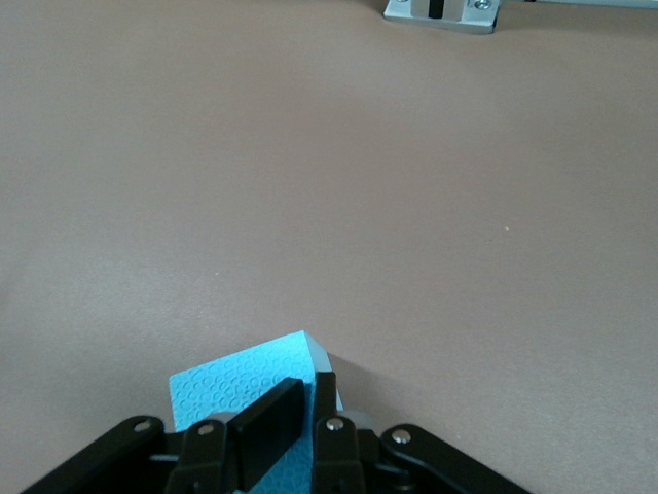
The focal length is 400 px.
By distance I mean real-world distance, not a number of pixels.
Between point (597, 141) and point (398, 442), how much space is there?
0.750 feet

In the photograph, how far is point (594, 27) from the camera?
274 mm

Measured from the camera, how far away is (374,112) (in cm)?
27.4

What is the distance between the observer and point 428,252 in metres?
0.23

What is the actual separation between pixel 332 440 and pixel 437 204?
167 millimetres

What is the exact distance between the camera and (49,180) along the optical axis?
0.30 m

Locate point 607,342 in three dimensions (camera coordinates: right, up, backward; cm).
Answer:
(13.7, -4.7, -19.6)

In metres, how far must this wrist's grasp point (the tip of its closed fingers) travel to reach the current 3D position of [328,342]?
0.06

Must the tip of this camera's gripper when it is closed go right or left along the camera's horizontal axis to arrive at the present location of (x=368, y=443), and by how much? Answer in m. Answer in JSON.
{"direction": "right", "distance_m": 0.022}

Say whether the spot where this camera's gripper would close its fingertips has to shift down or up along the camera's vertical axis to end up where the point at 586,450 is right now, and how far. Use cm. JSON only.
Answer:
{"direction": "down", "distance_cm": 3.3}

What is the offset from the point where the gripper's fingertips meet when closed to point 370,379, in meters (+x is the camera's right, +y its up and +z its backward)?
(0.031, -0.008, -0.043)

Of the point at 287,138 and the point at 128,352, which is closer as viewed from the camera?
the point at 128,352

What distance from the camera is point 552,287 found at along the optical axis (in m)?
0.21

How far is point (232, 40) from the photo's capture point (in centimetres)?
32.6

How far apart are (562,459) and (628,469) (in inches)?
1.04

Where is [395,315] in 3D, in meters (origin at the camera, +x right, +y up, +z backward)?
(0.035, -0.037, -0.218)

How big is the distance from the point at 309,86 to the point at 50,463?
0.28 m

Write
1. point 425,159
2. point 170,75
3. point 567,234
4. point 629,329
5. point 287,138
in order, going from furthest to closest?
point 170,75
point 287,138
point 425,159
point 567,234
point 629,329

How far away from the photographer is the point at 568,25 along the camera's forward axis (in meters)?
0.28

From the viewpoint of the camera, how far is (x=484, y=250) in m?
0.22

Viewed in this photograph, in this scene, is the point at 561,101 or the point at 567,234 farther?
the point at 561,101

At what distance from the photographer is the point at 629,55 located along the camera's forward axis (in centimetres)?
26.1

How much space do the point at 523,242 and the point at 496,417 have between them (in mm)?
95

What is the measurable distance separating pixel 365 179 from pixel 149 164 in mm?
158

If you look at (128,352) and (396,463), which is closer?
(396,463)

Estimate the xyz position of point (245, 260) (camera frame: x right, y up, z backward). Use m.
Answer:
(-0.053, -0.008, -0.245)

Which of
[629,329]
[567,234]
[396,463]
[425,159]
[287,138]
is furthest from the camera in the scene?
[287,138]
